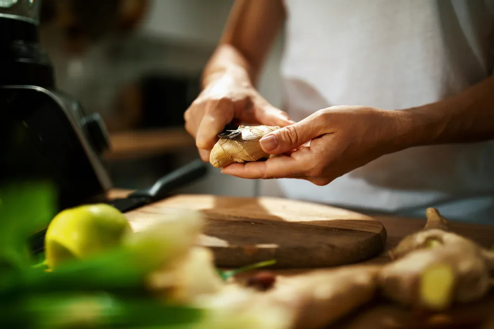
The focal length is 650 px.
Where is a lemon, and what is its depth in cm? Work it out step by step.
Pixel: (84, 232)
Edges: (45, 248), (125, 218)
Size in the image = √((125 − 45)² + (248 − 218)²) = 85 px
Physical size ≈ 6.5 cm
Distance from the camera = focal length × physical size / size in the image = 650 × 6.5 / 85 = 49.7 cm
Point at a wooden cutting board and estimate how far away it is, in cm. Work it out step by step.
Pixel: (276, 230)
Edges: (127, 213), (383, 244)
Size in the image = √((383 − 127)² + (244 − 213)²) = 258 px
Physical size ≈ 23.5 cm
Distance from the camera = focal length × physical size / size in the image = 650 × 23.5 / 258 = 59.2 cm
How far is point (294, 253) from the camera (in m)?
0.538
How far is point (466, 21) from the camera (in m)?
0.748
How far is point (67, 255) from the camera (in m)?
0.485
